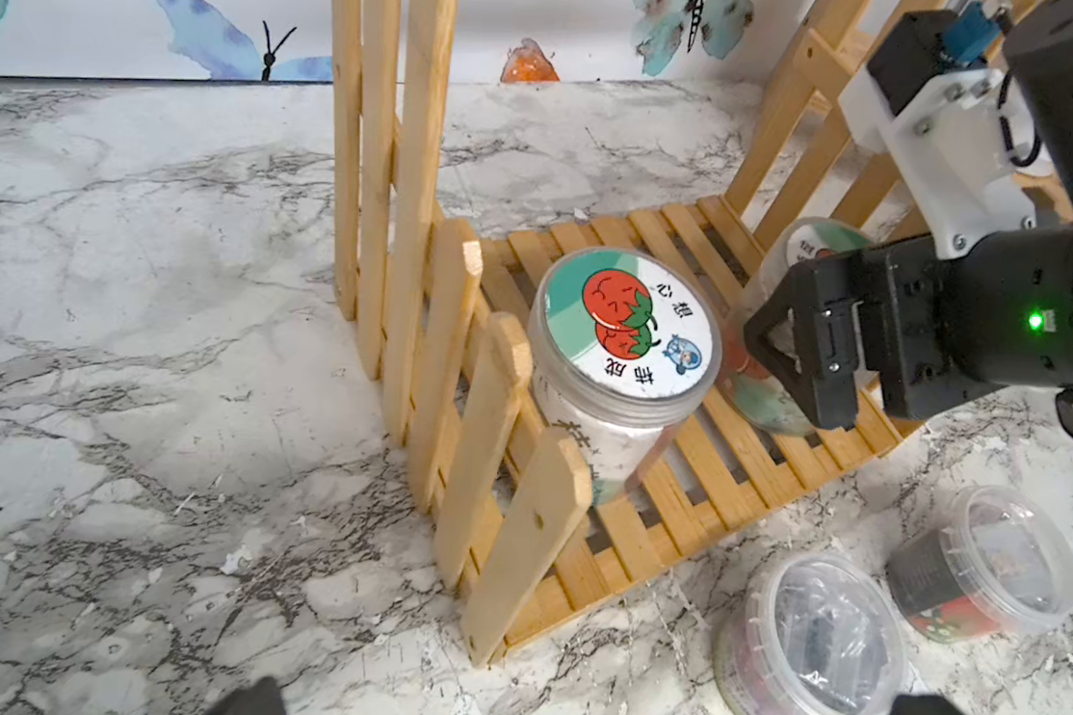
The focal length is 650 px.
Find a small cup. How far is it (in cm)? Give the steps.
Position in the image: (988, 574)
Opposite edges: (923, 634), (1051, 524)
Size in pixels = √((1051 − 923)² + (634 − 524)²) = 169 px
Actual size ≈ 8.4 cm
Distance = focal length × actual size ÷ size in pixels = 650 × 8.4 ÷ 169 = 32.3 cm
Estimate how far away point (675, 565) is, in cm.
33.9
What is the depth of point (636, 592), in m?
0.325
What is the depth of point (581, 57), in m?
0.562
